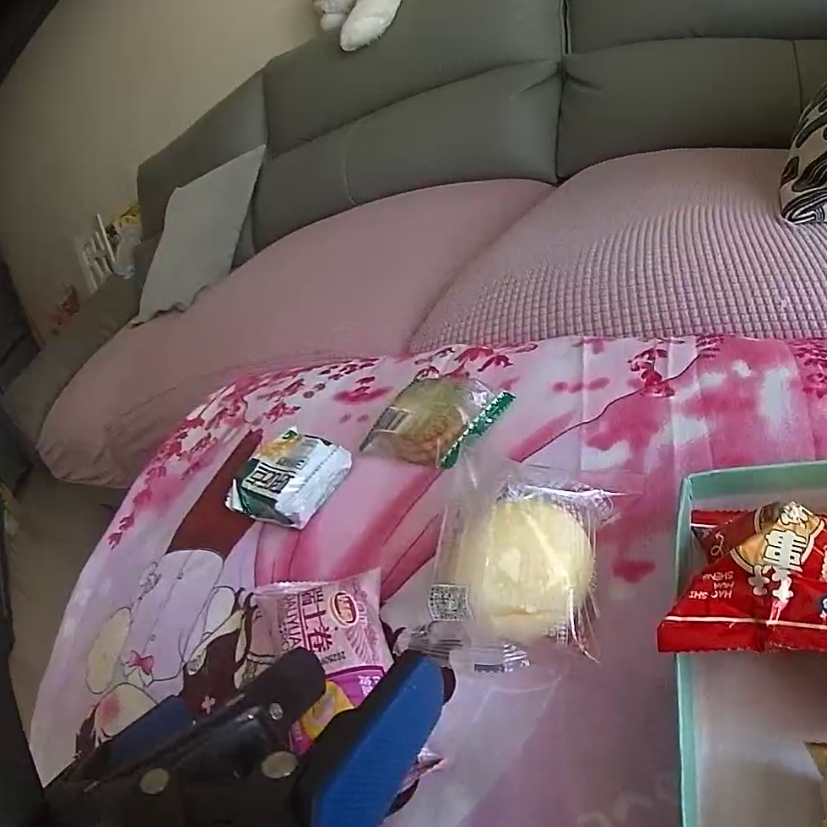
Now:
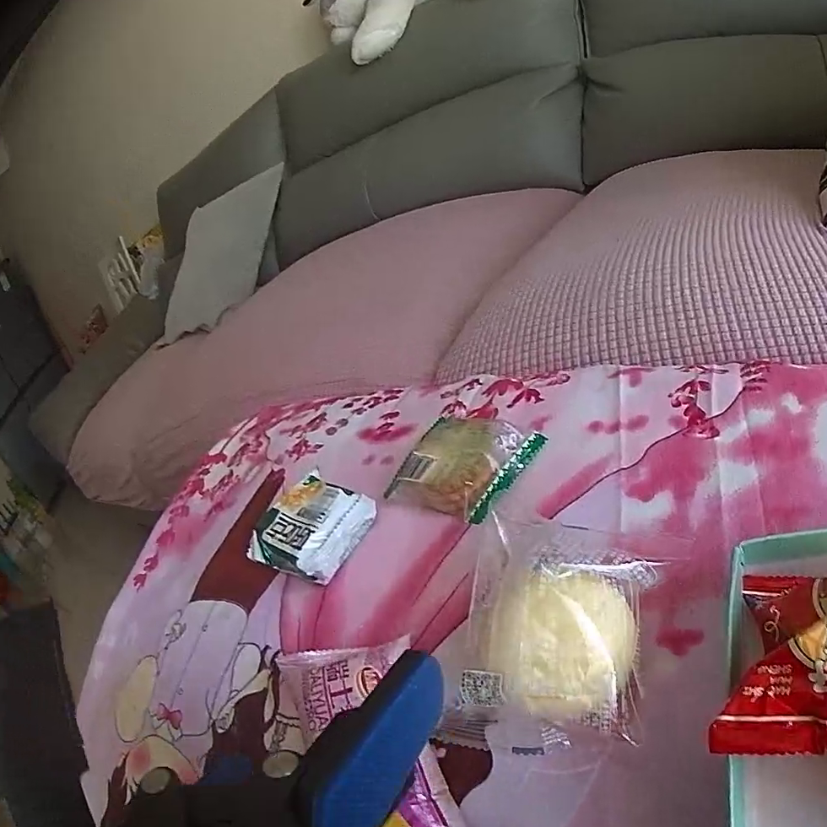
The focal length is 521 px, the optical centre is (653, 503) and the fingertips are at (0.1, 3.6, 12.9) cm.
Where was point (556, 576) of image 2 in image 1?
[521, 497]
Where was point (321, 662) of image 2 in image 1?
[295, 591]
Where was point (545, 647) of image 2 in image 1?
[509, 561]
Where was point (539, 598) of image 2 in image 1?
[505, 516]
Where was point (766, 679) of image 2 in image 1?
[710, 585]
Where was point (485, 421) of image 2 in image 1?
[458, 380]
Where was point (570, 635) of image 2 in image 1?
[531, 551]
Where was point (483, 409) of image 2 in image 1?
[455, 372]
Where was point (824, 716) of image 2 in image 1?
[763, 617]
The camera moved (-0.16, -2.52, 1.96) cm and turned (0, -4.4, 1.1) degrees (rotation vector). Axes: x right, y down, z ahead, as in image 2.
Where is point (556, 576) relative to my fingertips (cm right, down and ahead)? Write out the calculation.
In image 1: (521, 497)
Lens distortion: small
With the camera's turn undone = (521, 497) rotated by (0, 4.4, -1.1) degrees = (563, 499)
Shift in y = 499 - 576 = -77 px
Pixels from centre = 499 - 503 = -4 px
Depth = (focal length * move down - pixels from centre * move ahead) / shift = (521 * (-2.52) - (-4) * 1.96) / (-77) = (-1312.92 - (-7.84)) / (-77) = -1305.08 / (-77) = 16.9 cm
Right of the camera = (x - centre x) * depth / focal length = (556 - 653) * 16.9 / 521 = -3.1 cm
Down from the camera = (y - centre y) * depth / focal length = (576 - 503) * 16.9 / 521 = 2.4 cm
Offset = (right, down, depth) - fingertips = (-3.1, 2.4, 16.9) - (0.1, 3.6, 12.9) = (-3.2, -1.2, 4.0) cm
If I closed now, would that point be between the fingertips? no
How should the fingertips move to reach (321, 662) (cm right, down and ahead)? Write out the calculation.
In image 1: (295, 591)
Lens distortion: too large to triangulate
Depth by eye ~ 17.4 cm
Right of the camera ~ -13.6 cm
Down from the camera ~ 6.5 cm
Offset = (right, down, depth) - fingertips = (-13.6, 6.5, 17.4) - (0.1, 3.6, 12.9) = (-13.7, 2.9, 4.5) cm
If I closed now, would that point be between the fingertips? no
